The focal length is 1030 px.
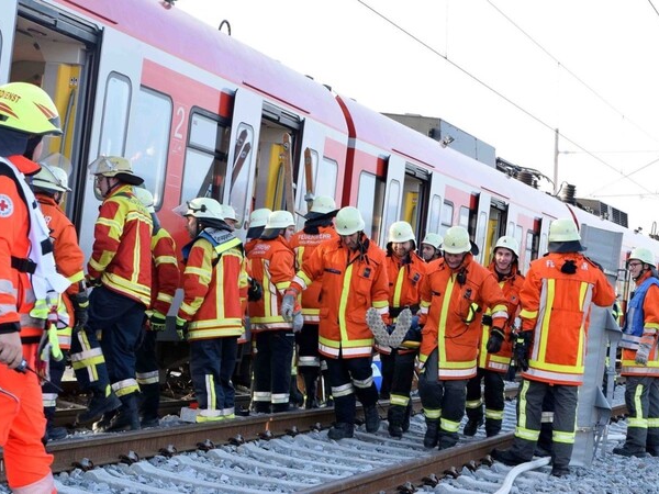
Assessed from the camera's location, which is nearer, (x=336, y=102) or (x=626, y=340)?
(x=626, y=340)

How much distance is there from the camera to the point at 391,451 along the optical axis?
8.53 meters

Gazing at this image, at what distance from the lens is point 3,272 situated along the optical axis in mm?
3869

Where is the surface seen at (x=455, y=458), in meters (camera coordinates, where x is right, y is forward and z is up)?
(0.97, 7.96, -1.64)

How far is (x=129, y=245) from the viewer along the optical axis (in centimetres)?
740

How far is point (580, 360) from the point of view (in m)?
8.28

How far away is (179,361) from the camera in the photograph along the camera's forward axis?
10171 mm

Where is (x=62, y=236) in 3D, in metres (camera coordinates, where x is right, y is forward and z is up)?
(-1.61, 6.22, 0.06)

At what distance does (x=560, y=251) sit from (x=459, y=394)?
1.48 m

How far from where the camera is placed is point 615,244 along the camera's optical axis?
30.3 feet

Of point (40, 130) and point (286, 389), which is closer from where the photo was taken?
point (40, 130)

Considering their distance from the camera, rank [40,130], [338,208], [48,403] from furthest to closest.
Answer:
[338,208], [48,403], [40,130]

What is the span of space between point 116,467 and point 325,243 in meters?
3.20

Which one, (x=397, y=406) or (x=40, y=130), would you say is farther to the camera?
(x=397, y=406)

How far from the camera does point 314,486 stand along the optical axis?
5.83m

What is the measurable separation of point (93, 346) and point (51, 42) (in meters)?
2.29

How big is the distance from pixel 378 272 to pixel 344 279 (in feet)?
1.04

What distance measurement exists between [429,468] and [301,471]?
102 centimetres

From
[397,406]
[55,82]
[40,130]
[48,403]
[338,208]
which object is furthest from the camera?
[338,208]

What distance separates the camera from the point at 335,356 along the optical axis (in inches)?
344

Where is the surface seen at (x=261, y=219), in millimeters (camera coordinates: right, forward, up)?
(-652, 9944, 271)

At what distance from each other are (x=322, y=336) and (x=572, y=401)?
217 cm

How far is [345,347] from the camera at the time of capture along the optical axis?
873 cm
